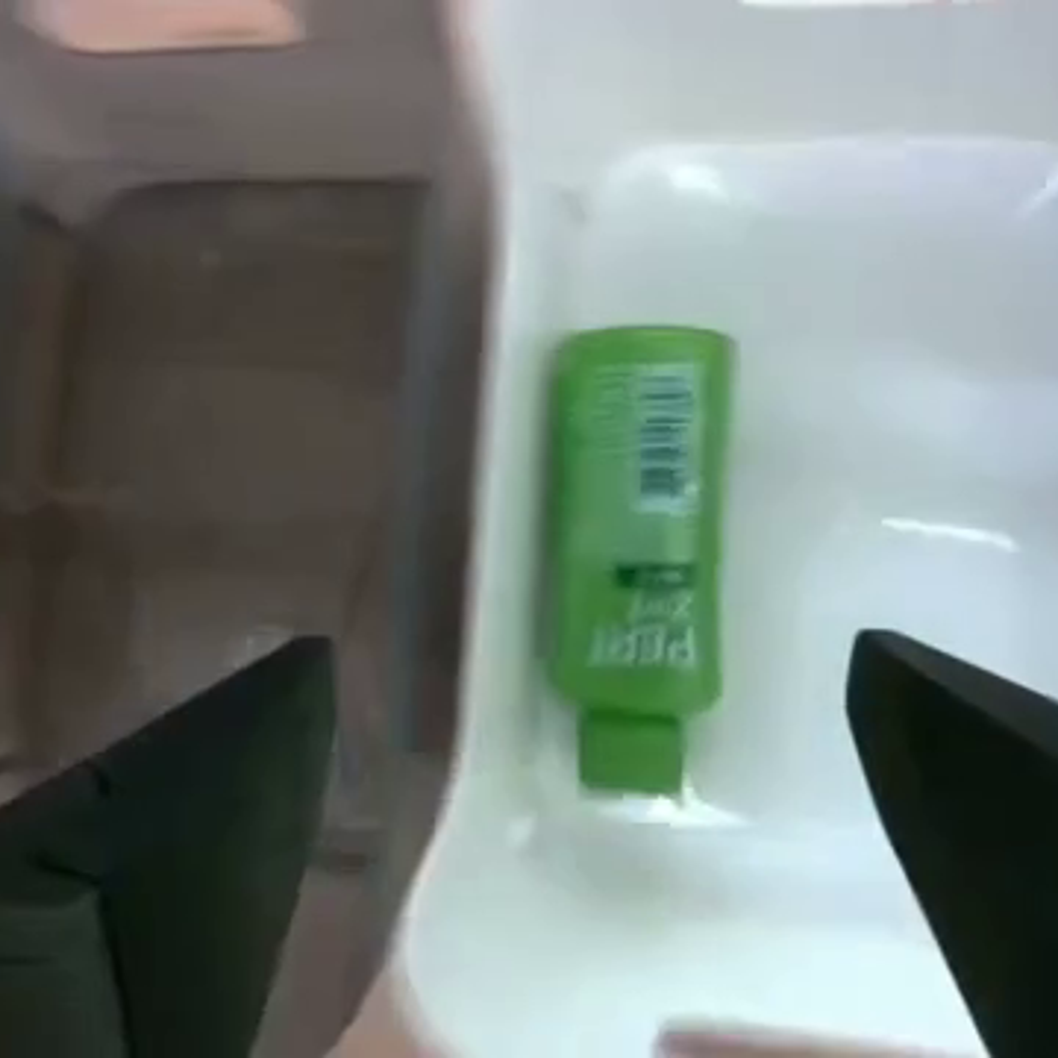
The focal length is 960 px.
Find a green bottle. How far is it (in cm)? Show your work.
Position in the image: (639, 551)
Edges: (626, 796), (640, 326)
Apparent size = sqrt((640 - 626)**2 + (796 - 326)**2) = 470 px
Physical size ~ 10.2 cm
Depth = focal length * physical size / apparent size = 960 * 10.2 / 470 = 20.8 cm
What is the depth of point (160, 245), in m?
0.261
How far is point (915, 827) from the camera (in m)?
0.093
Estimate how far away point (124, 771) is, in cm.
7.2
